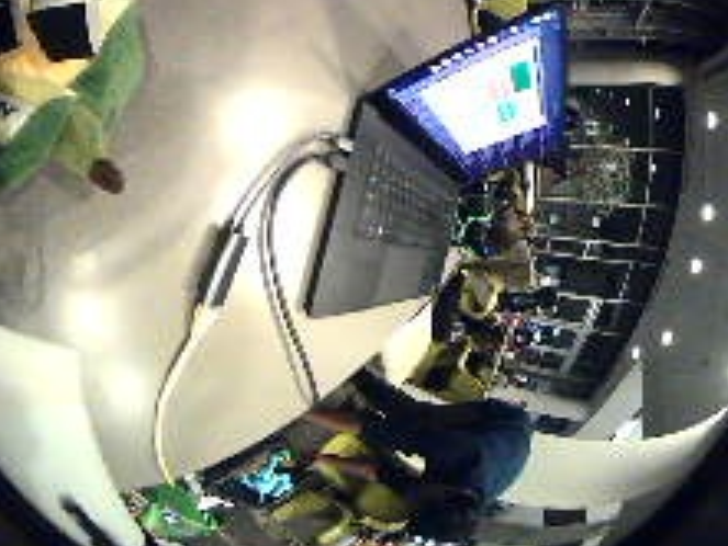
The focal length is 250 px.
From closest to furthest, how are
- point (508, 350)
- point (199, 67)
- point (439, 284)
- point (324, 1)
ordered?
point (199, 67) < point (324, 1) < point (439, 284) < point (508, 350)

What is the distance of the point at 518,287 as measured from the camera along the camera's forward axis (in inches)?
50.40

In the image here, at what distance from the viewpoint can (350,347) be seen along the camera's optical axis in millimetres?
370

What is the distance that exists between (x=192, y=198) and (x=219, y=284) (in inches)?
2.59

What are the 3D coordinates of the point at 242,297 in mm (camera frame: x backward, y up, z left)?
(-210, -27, 105)

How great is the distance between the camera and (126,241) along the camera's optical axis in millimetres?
124

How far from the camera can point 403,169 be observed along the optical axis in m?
0.31

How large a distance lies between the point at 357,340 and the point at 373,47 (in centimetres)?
40.9

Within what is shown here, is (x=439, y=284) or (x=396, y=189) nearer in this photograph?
(x=396, y=189)

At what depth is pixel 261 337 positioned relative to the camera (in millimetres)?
241

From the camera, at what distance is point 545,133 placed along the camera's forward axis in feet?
1.00

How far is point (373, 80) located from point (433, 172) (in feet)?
0.63

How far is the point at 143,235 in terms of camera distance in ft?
0.43

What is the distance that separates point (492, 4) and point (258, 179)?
208.5 centimetres

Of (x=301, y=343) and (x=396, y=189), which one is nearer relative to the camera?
(x=301, y=343)

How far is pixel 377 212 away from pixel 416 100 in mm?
142

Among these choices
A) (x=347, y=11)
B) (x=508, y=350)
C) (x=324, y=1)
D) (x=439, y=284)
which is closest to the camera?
(x=324, y=1)

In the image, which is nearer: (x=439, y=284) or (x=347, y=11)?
(x=347, y=11)

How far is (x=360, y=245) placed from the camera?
0.29 metres

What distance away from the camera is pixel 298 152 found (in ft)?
0.66

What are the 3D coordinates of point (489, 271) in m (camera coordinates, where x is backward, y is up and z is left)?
(-1.323, -0.026, -0.685)

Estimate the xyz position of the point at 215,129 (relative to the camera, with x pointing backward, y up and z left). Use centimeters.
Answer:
(-14.0, 9.8, 11.1)

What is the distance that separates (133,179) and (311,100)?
0.561ft
